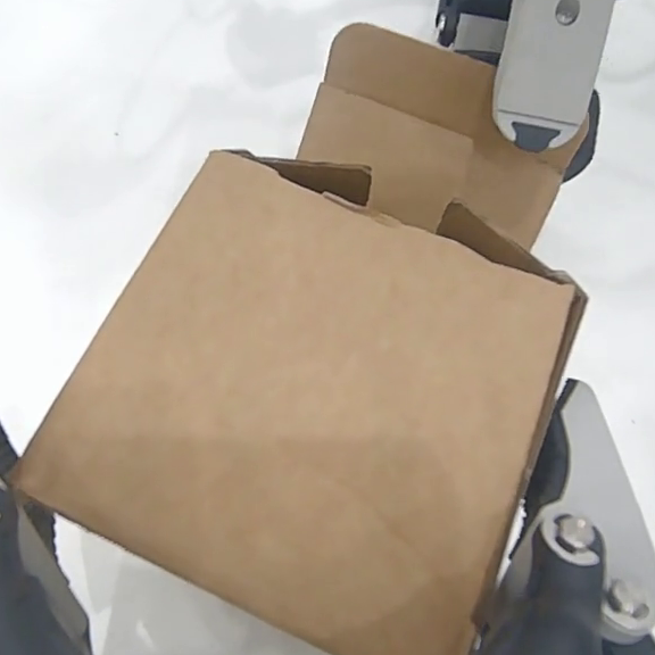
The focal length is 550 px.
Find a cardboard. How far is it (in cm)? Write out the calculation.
Position in the image: (308, 405)
Edge pixels: (125, 290), (520, 494)
Span in pixels = sqrt((520 - 125)**2 + (494 - 290)**2) = 445 px
Real span ~ 8.1 cm
Distance = focal length * real span / span in pixels = 550 * 8.1 / 445 = 10.0 cm
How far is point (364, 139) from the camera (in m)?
0.154
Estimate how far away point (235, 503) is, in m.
0.089
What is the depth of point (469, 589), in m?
0.089
